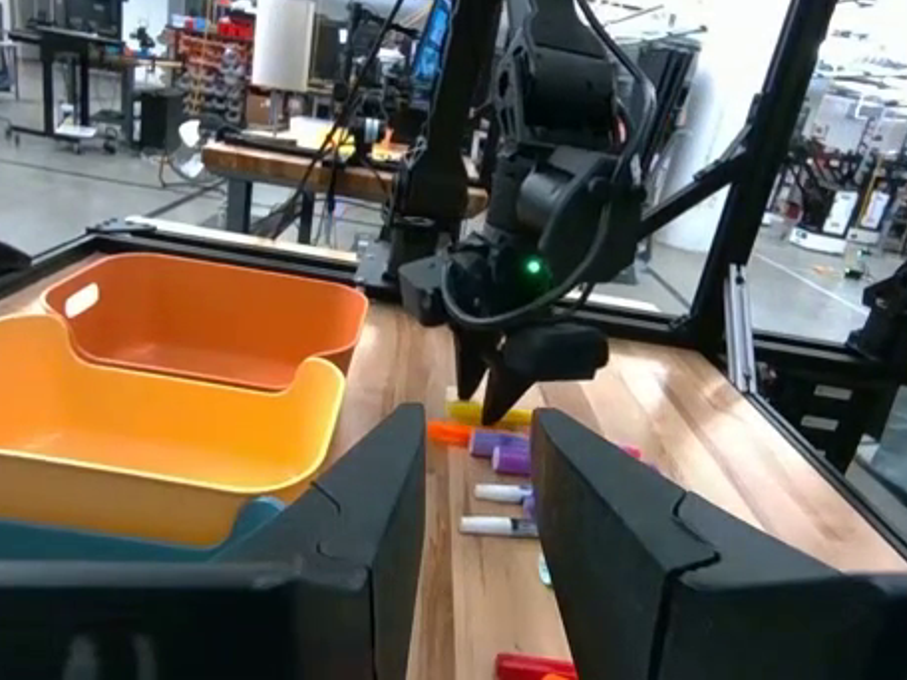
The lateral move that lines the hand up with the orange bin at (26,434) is 27 centimetres to the left.
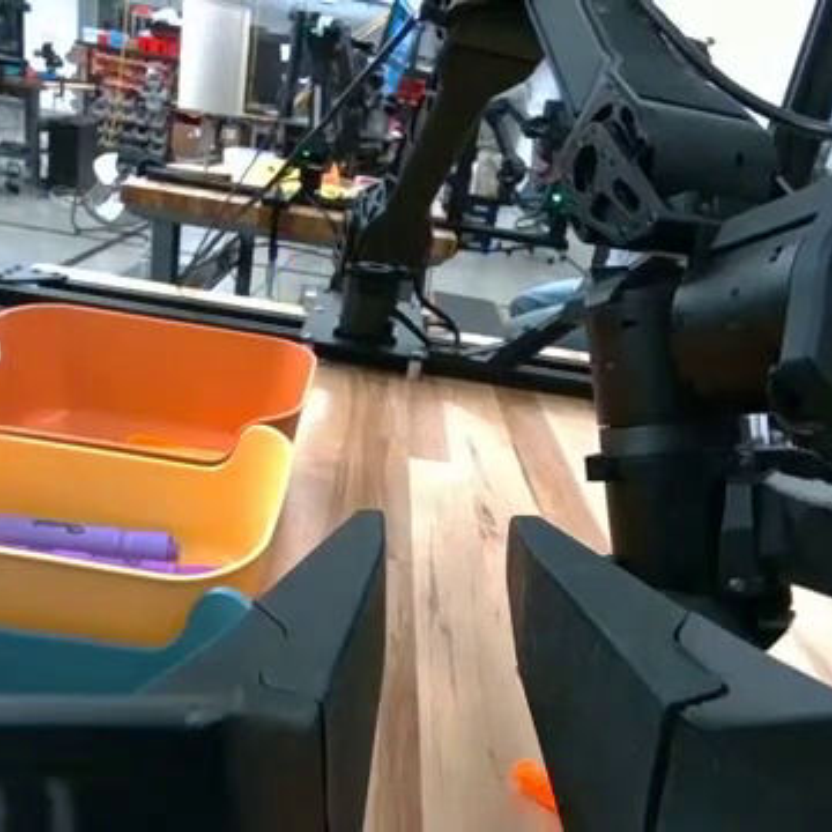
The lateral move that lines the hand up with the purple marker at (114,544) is 15 centimetres to the left.
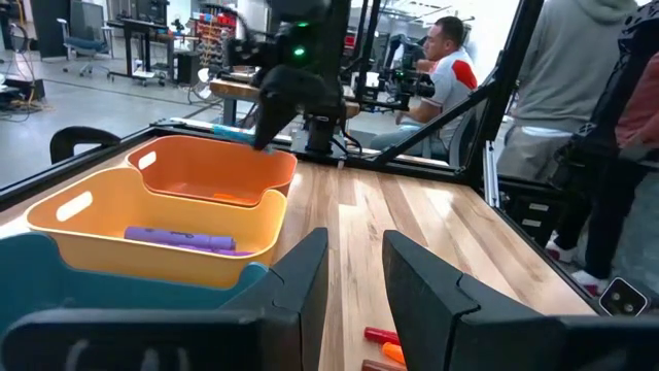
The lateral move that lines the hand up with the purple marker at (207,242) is 15 centimetres to the left.
